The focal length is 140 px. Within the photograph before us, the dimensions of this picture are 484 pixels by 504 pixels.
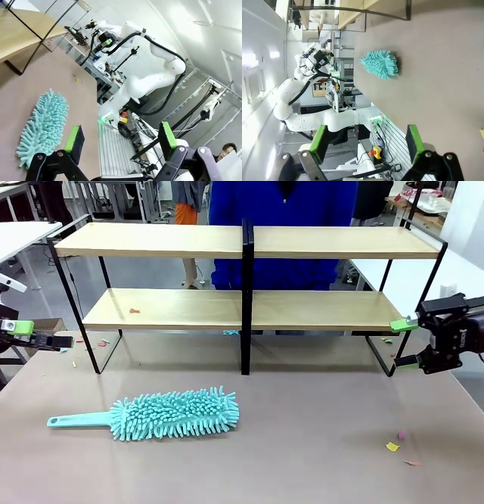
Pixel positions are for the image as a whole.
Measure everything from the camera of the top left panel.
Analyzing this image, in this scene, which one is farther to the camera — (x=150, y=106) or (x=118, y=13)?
(x=150, y=106)

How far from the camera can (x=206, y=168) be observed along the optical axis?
7.1 centimetres

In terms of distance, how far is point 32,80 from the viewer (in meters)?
0.444

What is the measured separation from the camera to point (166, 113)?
11.078 feet

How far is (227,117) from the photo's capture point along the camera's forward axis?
84.37 inches

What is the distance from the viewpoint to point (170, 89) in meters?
3.815

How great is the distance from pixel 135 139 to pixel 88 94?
22.77 inches

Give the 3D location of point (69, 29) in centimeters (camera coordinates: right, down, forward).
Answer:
(-89.4, -110.4, 208.6)

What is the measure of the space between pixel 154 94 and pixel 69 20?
10.489 ft

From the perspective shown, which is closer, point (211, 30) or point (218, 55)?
point (211, 30)

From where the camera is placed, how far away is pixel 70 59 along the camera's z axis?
0.942 m

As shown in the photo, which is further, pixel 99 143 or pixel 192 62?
pixel 192 62

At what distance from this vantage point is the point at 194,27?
97.23 inches

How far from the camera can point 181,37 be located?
11.029ft

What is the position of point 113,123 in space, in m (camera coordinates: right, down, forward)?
(-0.064, 0.235, 1.016)

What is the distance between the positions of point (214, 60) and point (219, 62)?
17.0 cm

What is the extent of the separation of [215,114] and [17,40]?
3152mm
